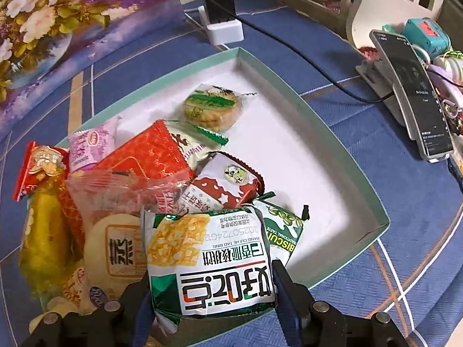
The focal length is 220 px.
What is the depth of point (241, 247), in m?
0.100
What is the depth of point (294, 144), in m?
0.184
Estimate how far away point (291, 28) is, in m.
0.253
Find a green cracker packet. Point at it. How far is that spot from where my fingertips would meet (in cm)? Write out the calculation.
Where the fingertips would meet: at (215, 265), depth: about 12.9 cm
Green cracker packet: at (209, 262), depth: about 9.6 cm
Ahead = object depth - fingertip depth = 9.6 - 12.9 = -3.3 cm
Right of the fingertips: about -0.3 cm
Down from the fingertips: about -1.1 cm
Distance = sqrt(ahead^2 + right^2 + down^2) = sqrt((-3.3)^2 + (-0.3)^2 + (-1.1)^2) = 3.5 cm
